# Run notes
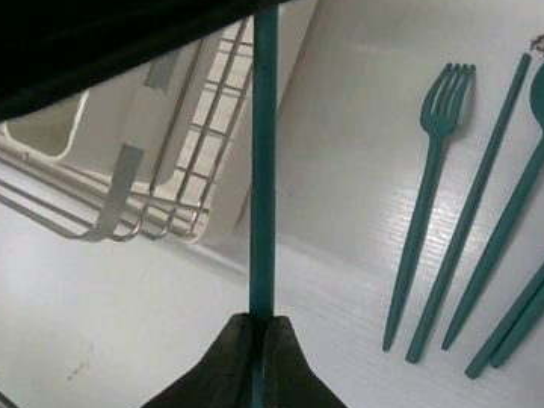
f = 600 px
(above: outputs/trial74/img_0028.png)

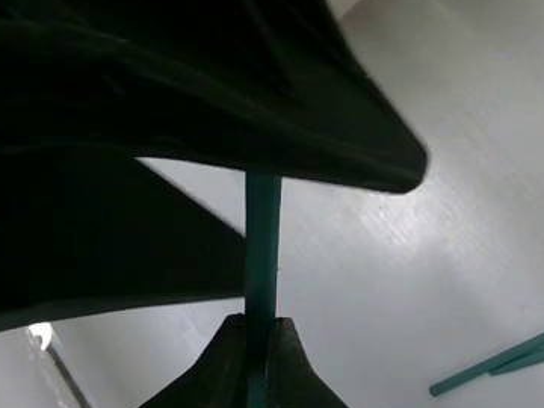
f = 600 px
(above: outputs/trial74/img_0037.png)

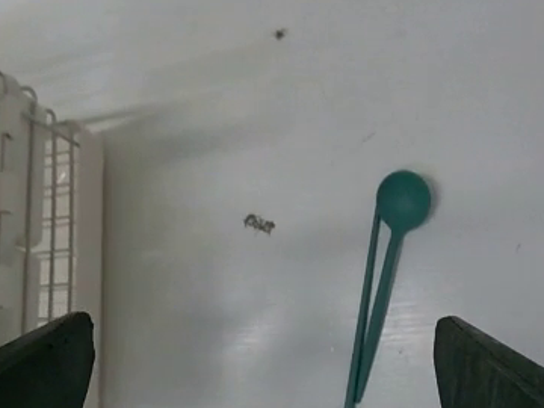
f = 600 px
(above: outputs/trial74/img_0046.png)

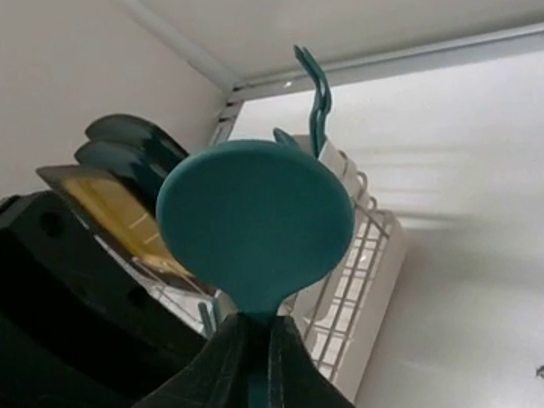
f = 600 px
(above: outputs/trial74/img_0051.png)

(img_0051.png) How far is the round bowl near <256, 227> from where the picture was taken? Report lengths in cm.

12.9

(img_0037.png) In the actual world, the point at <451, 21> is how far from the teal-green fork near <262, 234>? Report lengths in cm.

31.1

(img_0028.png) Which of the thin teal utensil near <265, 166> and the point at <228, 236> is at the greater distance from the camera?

point at <228, 236>

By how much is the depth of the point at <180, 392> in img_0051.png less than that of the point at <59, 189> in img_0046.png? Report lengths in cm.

44.6

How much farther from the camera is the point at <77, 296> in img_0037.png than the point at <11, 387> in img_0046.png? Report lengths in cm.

2.6

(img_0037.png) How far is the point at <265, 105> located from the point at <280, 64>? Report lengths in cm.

1.1

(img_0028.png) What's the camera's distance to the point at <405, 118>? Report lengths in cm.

37.5

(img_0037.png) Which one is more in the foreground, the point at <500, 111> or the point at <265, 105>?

point at <265, 105>

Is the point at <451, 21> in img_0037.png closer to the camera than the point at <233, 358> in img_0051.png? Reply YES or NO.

NO.

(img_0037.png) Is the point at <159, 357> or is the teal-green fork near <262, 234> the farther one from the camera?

point at <159, 357>

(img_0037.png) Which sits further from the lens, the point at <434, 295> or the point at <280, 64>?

point at <434, 295>

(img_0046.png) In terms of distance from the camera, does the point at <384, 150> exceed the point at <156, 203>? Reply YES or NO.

NO.

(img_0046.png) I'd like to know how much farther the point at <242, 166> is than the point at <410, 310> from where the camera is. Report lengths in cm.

8.7

